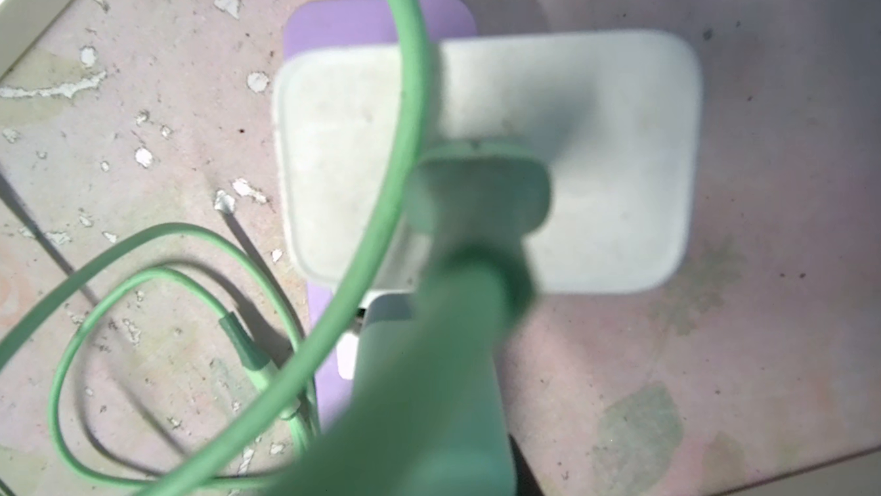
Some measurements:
How far would my fingertips travel in a straight line to get to the square white charger block?
Answer:
0.067 meters.
